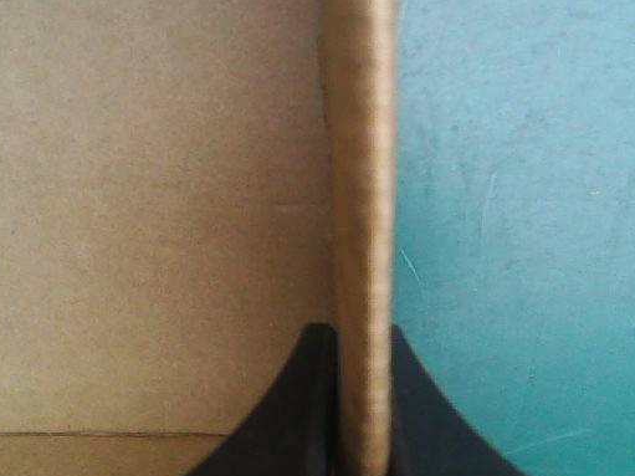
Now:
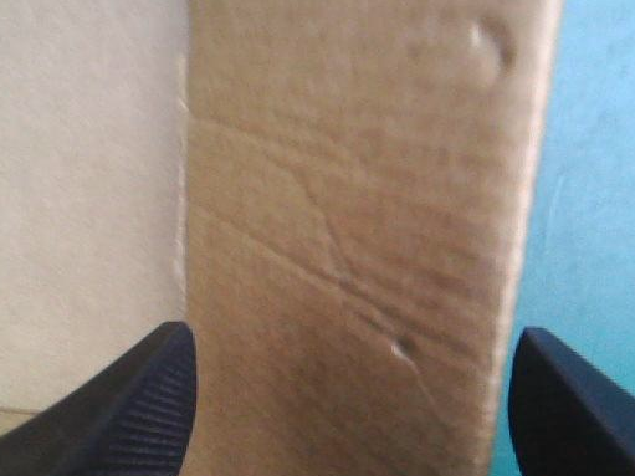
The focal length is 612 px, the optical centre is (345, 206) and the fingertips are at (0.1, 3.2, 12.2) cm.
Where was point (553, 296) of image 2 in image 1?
[492, 292]
